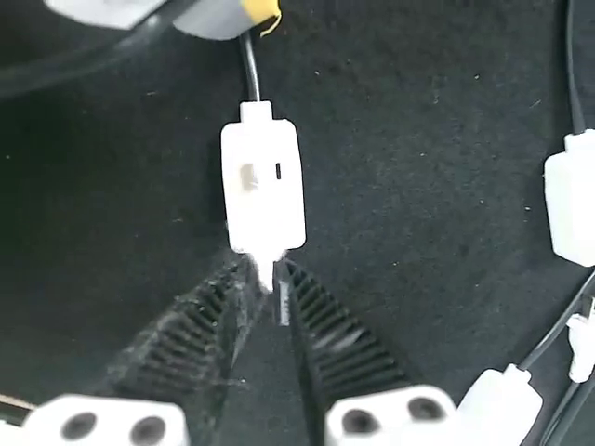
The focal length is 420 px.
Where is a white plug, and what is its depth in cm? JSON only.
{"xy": [262, 190], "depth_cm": 14.5}
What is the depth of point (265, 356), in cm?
20.3
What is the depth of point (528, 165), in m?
0.19
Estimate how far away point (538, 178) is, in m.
0.19
